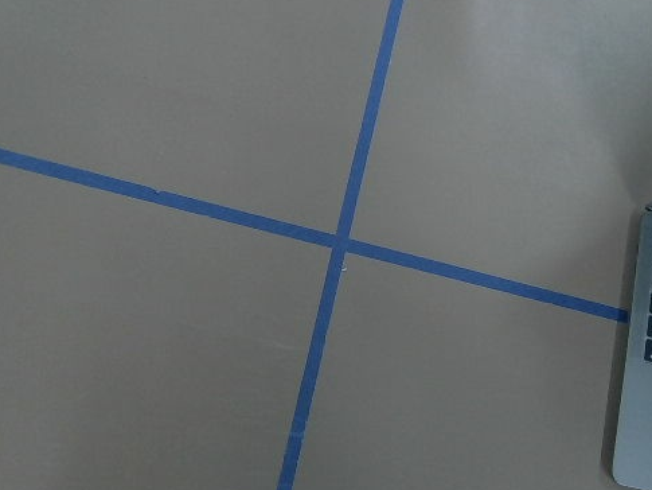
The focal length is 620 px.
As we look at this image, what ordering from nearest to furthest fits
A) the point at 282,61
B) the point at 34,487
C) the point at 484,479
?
the point at 34,487 → the point at 484,479 → the point at 282,61

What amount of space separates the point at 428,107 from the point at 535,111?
9.0 centimetres

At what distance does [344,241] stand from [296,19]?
176 millimetres

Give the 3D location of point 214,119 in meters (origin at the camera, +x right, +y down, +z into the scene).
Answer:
(-0.081, -0.092, 0.462)

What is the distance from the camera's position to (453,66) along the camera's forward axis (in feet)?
1.62

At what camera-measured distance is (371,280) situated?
45.7 centimetres

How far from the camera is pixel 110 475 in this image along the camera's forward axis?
1.353 ft

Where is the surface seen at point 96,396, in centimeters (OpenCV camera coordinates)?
(-15.1, 10.0, 42.0)

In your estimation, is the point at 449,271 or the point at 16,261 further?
the point at 449,271

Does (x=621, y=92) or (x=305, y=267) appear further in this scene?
(x=621, y=92)

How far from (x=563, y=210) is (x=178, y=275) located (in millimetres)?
299

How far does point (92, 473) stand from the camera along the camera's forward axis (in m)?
0.41

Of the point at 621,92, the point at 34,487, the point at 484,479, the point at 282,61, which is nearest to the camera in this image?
the point at 34,487

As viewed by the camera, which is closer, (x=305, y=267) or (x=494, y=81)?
(x=305, y=267)

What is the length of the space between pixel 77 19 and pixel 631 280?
1.518 feet

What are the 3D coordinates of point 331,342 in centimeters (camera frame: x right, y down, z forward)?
(0.4, 7.0, 44.6)

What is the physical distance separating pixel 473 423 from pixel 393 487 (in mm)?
74

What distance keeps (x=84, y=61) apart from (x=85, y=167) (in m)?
0.08

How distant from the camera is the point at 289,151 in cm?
46.5

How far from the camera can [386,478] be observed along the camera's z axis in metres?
0.43

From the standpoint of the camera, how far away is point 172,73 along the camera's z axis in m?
0.46

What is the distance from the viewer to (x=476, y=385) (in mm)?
454

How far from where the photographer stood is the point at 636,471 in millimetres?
451
